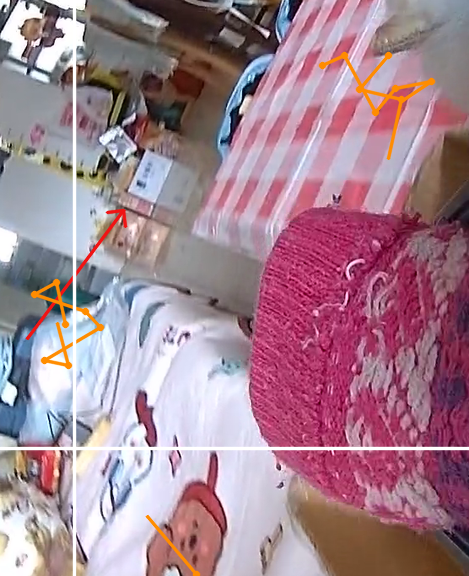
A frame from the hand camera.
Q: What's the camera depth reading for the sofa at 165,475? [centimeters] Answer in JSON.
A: {"answer_cm": 102.0}
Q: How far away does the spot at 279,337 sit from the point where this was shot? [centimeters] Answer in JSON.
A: {"answer_cm": 13.3}
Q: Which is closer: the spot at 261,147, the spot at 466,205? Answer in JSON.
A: {"answer": "spot at 466,205"}
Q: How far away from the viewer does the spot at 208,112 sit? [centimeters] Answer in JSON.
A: {"answer_cm": 377.1}
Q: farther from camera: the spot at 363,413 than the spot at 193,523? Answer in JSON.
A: {"answer": false}
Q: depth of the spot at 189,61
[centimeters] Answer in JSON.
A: {"answer_cm": 270.2}
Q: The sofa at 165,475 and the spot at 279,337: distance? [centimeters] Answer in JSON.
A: {"answer_cm": 94.5}
